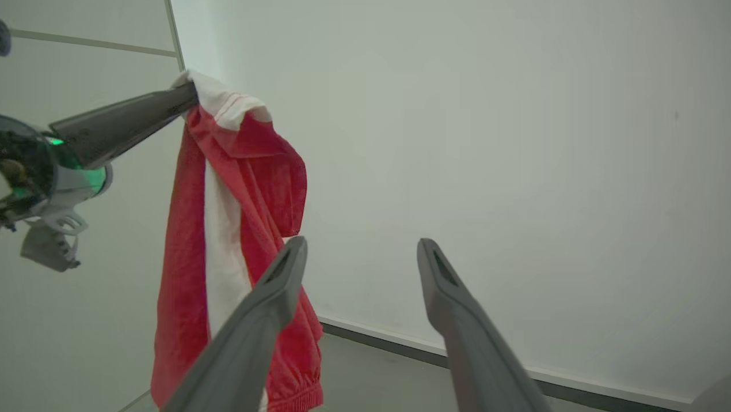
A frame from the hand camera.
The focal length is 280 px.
**Question:** Which sits closer to the camera, the hanging garment or pixel (327, 294), in this frame? (Use "can't see it" if it's out of view.)
**Answer:** The hanging garment sits closer.

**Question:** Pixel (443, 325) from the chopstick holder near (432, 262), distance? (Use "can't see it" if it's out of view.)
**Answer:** can't see it

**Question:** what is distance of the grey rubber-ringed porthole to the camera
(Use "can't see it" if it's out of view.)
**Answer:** can't see it

